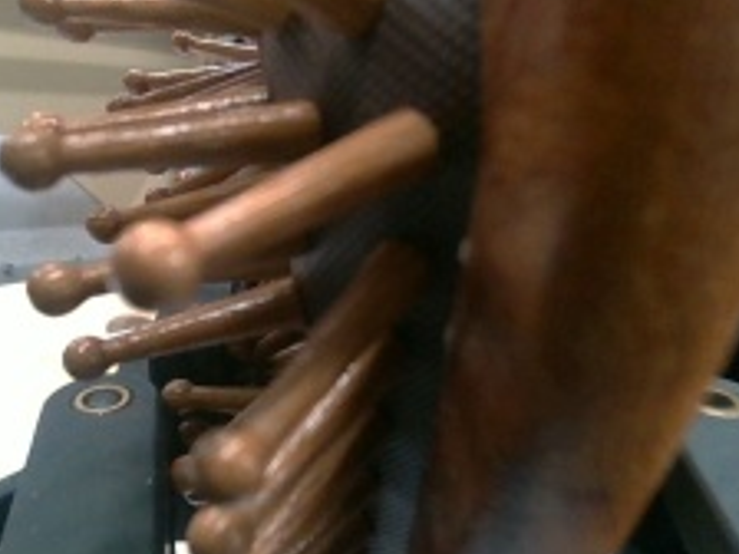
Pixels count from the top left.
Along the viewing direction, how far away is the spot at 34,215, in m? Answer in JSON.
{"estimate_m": 1.814}
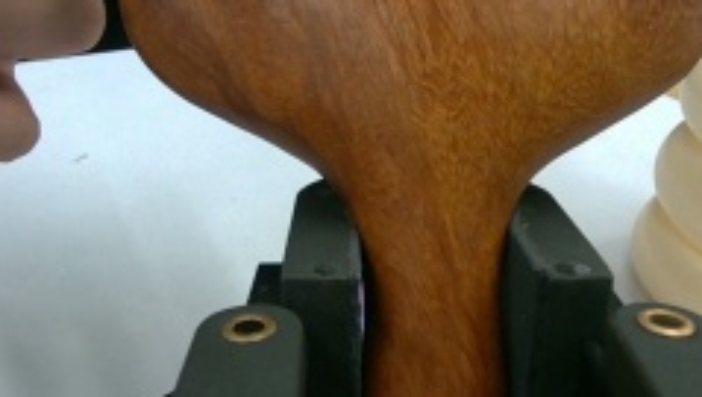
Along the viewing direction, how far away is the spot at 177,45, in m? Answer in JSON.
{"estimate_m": 0.095}
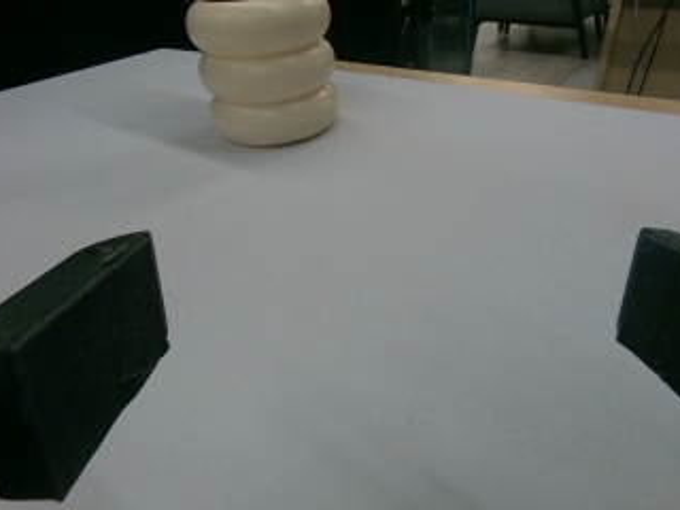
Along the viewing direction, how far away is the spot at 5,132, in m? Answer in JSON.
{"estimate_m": 0.440}
